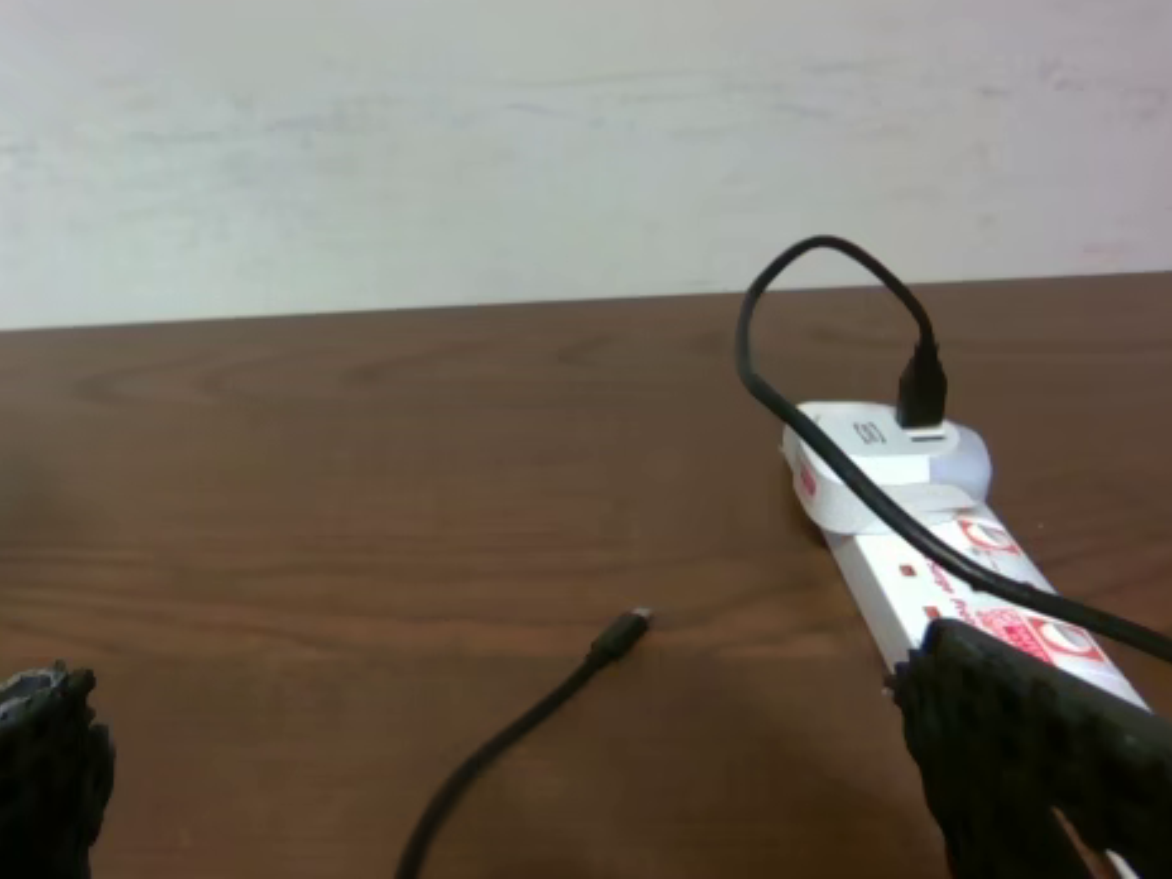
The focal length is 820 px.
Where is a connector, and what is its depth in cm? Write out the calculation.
Pixel: (923, 385)
Edge pixels: (921, 342), (921, 425)
Apparent size = 425 - 342 = 83 px
True size: about 3.3 cm
Depth = focal length * true size / apparent size = 820 * 3.3 / 83 = 32.6 cm
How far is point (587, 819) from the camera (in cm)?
25.8
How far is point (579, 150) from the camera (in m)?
0.56
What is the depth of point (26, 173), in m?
0.59
